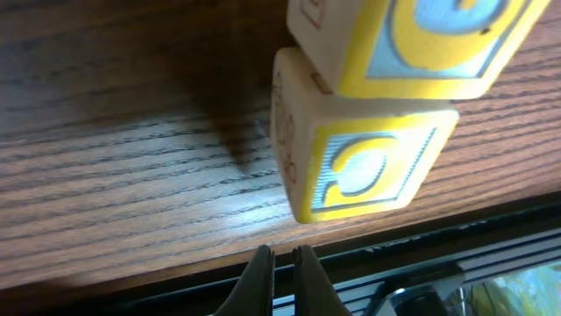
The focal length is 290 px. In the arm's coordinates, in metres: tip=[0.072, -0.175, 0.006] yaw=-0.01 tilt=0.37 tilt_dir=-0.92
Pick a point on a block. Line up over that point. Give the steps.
Block: pixel (390, 48)
Spot straight below the gripper: (267, 211)
Offset right in the picture ≈ 0.013 m
Offset up in the picture ≈ 0.074 m
Picture right, in the arm's axes = (cos(yaw), sin(yaw)) = (cos(-0.01), sin(-0.01)) = (1.000, -0.010)
Picture up, in the arm's axes = (-sin(yaw), cos(yaw)) = (0.010, 1.000)
Move = offset right × picture right + offset up × picture up = 0.013 × (1.000, -0.010) + 0.074 × (0.010, 1.000) = (0.014, 0.074) m
New position = tip + move = (0.072, -0.175) + (0.014, 0.074) = (0.086, -0.101) m
Length of the move = √(0.014² + 0.074²) = 0.075 m
Already lined up (within 0.02 m)? 0.075 ≥ 0.02, so no
